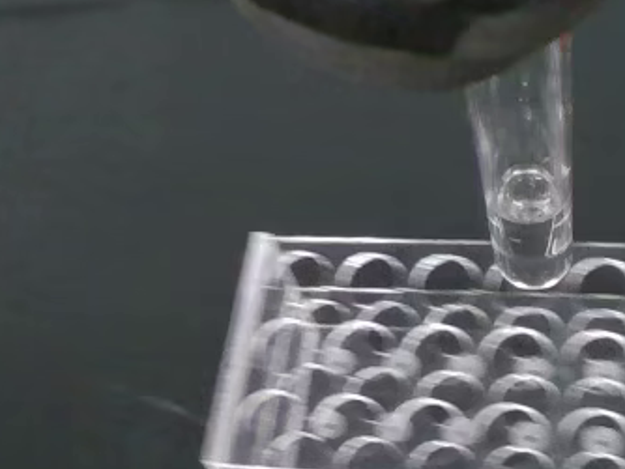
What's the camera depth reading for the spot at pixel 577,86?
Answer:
Roughly 47.1 cm.
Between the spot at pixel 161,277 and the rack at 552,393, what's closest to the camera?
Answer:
The rack at 552,393.
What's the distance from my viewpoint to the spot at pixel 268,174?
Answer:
Roughly 48.3 cm.
